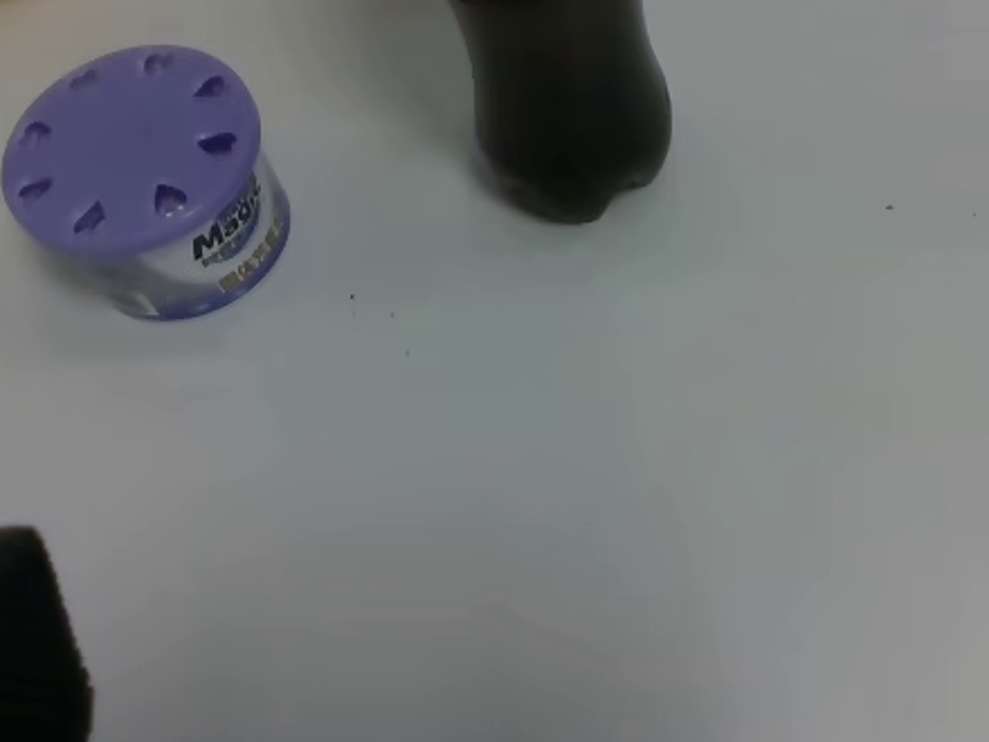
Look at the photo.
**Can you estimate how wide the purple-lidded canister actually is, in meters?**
0.07 meters.

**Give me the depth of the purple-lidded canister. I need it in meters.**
0.41 meters.

